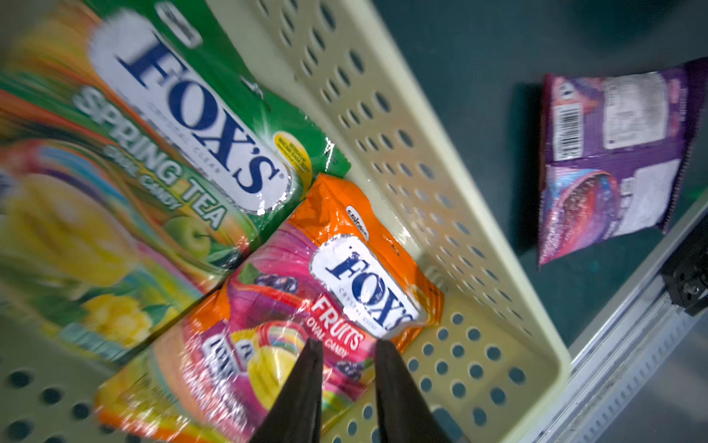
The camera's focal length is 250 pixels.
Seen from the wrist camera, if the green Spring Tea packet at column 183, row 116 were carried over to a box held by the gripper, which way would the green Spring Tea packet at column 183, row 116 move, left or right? right
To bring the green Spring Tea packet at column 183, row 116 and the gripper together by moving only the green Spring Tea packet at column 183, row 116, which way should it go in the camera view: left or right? right
